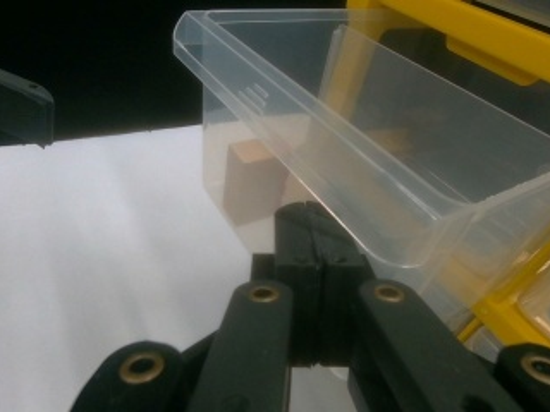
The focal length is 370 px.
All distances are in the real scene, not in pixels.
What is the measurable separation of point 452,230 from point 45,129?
0.169 meters

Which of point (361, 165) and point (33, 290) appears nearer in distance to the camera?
point (361, 165)

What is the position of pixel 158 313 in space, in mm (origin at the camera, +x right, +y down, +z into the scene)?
(-82, 76, 261)

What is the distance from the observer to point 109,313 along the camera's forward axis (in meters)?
0.255

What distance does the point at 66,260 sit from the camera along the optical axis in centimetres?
28.1

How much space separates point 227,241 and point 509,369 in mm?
280

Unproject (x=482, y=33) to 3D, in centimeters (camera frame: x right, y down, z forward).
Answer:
(7.8, -6.5, 14.1)

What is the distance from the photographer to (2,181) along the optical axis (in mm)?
329

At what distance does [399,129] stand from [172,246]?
204 millimetres

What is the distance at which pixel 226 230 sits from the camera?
33.4 cm

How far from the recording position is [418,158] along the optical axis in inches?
7.31

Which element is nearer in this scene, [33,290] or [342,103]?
[342,103]

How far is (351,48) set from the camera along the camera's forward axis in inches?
7.13

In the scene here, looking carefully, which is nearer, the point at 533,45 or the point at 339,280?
the point at 339,280

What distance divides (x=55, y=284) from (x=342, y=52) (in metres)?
0.245

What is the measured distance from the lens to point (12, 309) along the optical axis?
0.801 ft

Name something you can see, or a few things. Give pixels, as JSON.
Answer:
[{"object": "pulled-out clear drawer", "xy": [354, 145]}]

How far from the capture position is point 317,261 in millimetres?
83
